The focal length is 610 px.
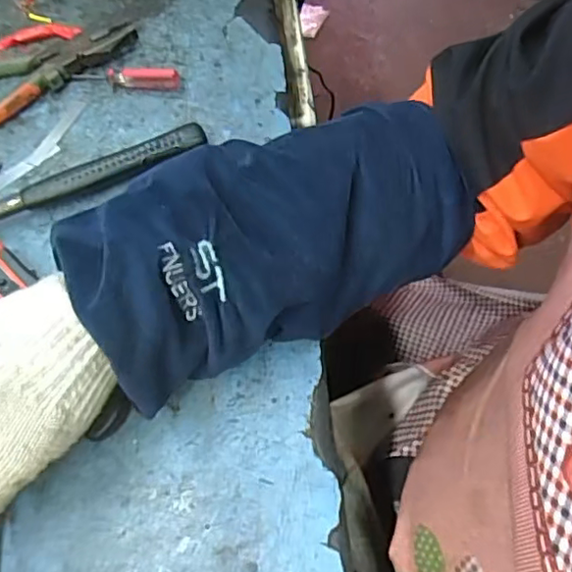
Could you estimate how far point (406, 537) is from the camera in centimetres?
35.5

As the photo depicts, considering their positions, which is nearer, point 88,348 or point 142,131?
point 88,348

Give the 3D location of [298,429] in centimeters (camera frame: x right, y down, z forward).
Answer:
(0.7, 7.5, 33.3)

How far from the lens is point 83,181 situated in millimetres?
398

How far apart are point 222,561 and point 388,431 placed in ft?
0.776

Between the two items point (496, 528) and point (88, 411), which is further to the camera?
point (496, 528)

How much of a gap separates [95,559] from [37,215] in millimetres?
218

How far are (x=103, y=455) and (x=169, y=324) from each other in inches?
4.06

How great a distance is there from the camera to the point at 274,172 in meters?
0.324

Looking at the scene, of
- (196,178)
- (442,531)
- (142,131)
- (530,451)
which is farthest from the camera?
(142,131)

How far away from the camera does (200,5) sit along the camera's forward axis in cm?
50.4

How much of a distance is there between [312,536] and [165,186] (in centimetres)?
18.6

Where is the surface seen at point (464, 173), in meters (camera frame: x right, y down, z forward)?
(0.101, -0.065, 0.339)

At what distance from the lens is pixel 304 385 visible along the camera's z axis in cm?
34.3

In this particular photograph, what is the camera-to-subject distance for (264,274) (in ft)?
0.961

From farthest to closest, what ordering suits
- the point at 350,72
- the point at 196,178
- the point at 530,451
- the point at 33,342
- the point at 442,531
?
the point at 350,72
the point at 442,531
the point at 196,178
the point at 33,342
the point at 530,451

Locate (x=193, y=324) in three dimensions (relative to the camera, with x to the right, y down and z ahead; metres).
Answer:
(-0.045, 0.017, 0.294)

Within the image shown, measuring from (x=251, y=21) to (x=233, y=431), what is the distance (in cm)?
33.5

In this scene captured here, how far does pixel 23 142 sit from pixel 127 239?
223 mm

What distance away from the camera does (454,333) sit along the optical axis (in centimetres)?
62.6

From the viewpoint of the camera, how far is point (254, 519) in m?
0.317

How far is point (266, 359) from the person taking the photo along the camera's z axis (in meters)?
0.352

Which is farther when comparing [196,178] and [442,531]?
[442,531]
